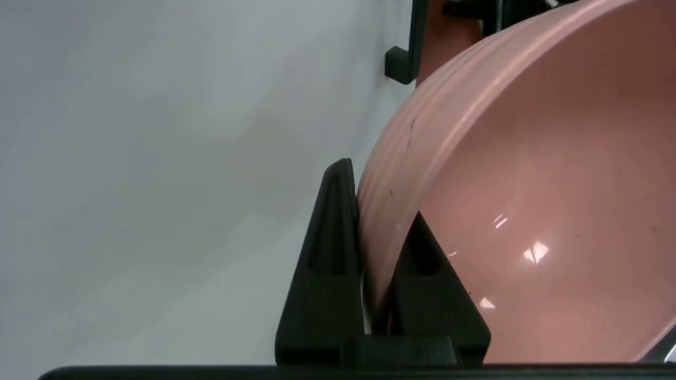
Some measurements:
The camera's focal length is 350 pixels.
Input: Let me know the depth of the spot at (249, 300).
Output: 25.5 centimeters
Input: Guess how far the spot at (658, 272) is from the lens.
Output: 14.5 centimeters
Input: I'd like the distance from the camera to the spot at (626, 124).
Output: 12.9 centimeters
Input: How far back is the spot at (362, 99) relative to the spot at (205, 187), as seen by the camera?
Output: 5.3 centimeters
